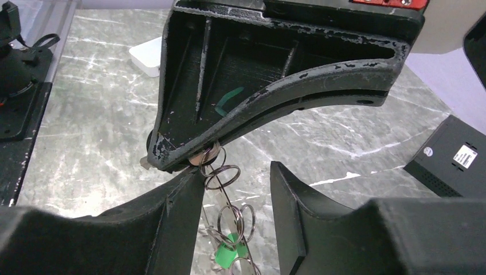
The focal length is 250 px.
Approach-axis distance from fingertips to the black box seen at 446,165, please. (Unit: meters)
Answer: 0.118
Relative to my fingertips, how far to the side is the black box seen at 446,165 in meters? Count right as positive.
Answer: +0.296
